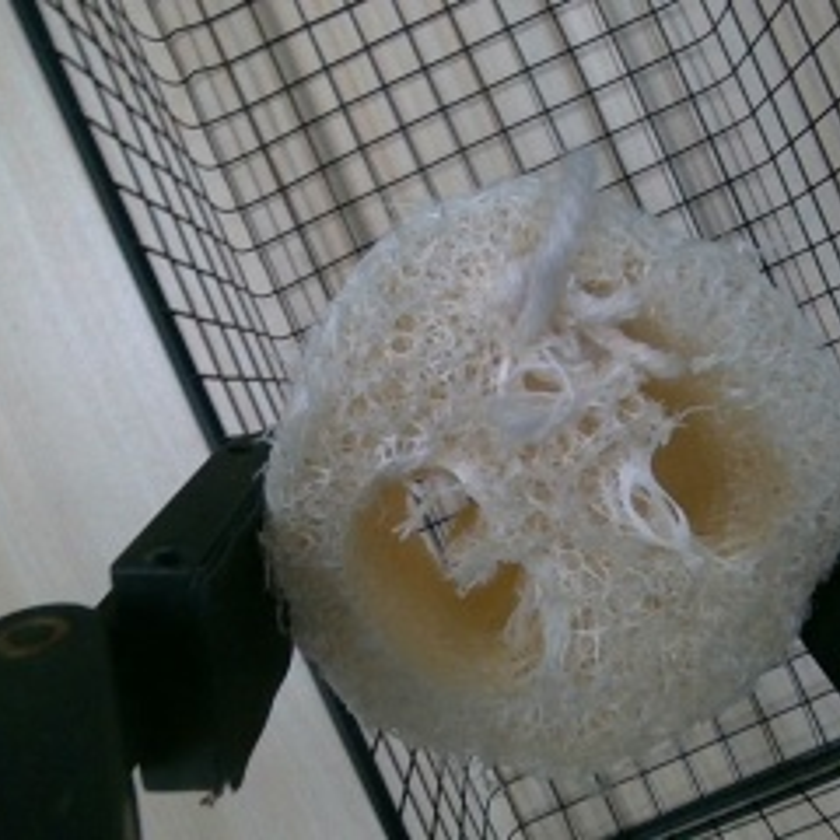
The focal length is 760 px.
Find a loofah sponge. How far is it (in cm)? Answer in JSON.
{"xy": [568, 474], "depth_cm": 6.7}
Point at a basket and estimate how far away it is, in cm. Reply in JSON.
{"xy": [281, 120], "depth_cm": 21.6}
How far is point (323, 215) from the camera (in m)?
0.216
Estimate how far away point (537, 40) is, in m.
0.212
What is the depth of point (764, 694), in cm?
22.0
